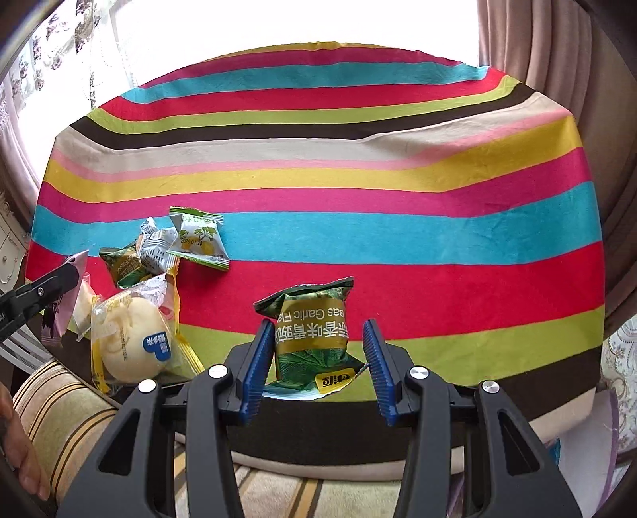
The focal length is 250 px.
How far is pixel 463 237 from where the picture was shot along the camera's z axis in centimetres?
22.3

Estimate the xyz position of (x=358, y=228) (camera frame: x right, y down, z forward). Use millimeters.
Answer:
(38, -35, 234)

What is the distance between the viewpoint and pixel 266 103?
38.8 centimetres

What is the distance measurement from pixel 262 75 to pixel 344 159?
304 millimetres

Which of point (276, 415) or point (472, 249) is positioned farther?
point (472, 249)

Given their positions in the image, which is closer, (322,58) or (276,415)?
(276,415)

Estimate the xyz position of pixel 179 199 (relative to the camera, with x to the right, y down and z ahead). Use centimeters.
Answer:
(-19.0, -8.9, 28.4)

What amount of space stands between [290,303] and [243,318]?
0.089 meters

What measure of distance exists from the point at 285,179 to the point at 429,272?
0.201 meters

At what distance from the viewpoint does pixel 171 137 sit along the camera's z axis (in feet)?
1.170

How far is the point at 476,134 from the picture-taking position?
0.780ft

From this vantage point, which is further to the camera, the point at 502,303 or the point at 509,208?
the point at 509,208

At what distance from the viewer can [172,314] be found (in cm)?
15.7

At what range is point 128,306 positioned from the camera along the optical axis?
5.65 inches

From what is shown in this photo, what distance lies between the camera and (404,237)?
0.740 ft

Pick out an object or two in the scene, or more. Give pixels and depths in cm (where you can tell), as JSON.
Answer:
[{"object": "wrapped pale bun", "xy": [127, 338], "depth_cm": 13.2}, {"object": "green garlic pea packet", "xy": [311, 322], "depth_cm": 10.6}, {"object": "striped cushion", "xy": [68, 410]}]

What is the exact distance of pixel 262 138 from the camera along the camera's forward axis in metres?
0.353

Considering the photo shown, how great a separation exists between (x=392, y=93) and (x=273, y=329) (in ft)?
1.503
